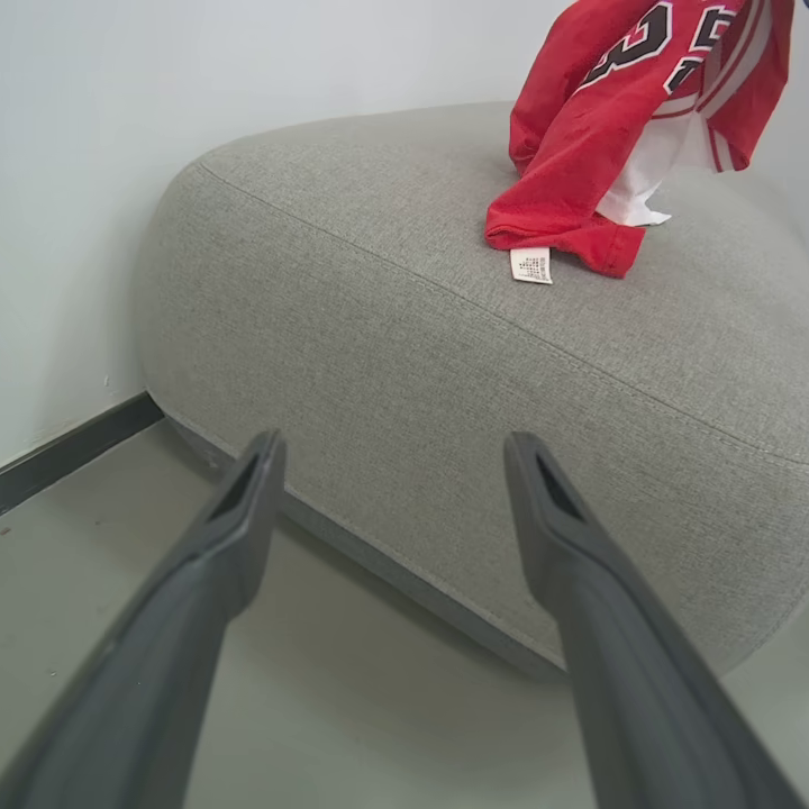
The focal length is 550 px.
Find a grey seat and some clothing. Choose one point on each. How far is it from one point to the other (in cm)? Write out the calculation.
Grey seat: at (344, 327), depth ≈ 35.8 cm
Clothing: at (648, 97), depth ≈ 32.4 cm
Gap across the image ≈ 23.0 cm
Depth gap = 35.8 - 32.4 = 3.4 cm
Straight-line distance = √(gap across the image² + depth gap²) = √(23.0² + 3.4²) = 23.2 cm
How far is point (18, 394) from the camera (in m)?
0.444
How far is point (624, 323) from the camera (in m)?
0.335
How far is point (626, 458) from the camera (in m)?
0.314
